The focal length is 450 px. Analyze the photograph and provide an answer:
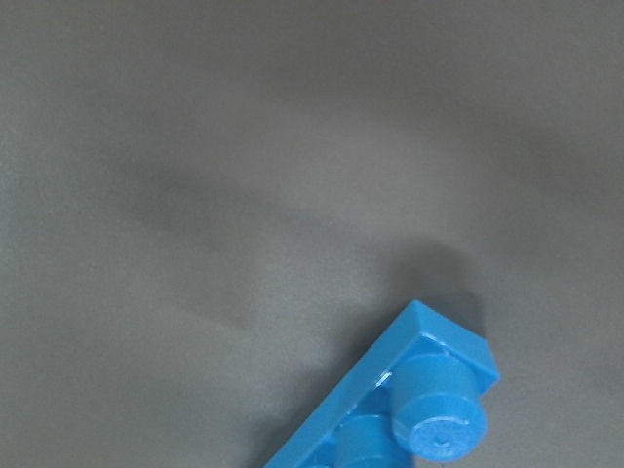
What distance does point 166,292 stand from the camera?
0.168m

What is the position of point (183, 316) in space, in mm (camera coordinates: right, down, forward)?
(-49, 30, 172)

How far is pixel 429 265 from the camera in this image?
0.505ft

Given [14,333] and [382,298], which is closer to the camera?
[382,298]

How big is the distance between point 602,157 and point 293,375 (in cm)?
13.1

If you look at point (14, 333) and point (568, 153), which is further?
point (14, 333)

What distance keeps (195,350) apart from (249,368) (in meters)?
0.022

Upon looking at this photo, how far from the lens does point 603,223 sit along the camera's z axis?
0.466 feet

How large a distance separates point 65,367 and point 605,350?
0.692 ft

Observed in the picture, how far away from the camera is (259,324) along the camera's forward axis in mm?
171

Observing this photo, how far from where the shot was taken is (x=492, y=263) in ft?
0.497

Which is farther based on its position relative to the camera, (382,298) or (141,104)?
(382,298)

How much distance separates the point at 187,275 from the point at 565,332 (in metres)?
0.137

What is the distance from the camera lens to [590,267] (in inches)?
5.87

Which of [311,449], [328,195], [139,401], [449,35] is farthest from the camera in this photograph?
[139,401]

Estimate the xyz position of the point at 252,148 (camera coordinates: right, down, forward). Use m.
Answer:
(-0.019, -0.027, 0.141)

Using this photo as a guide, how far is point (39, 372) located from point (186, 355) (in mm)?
67

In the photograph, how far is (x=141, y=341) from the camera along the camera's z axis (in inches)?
7.06

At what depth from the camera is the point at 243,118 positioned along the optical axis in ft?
0.449

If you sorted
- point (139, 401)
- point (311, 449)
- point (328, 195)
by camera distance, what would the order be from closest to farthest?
point (328, 195) → point (311, 449) → point (139, 401)

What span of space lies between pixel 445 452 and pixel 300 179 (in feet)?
0.310

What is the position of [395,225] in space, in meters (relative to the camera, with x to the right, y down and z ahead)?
(0.027, -0.004, 0.148)

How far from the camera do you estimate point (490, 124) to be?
132 mm
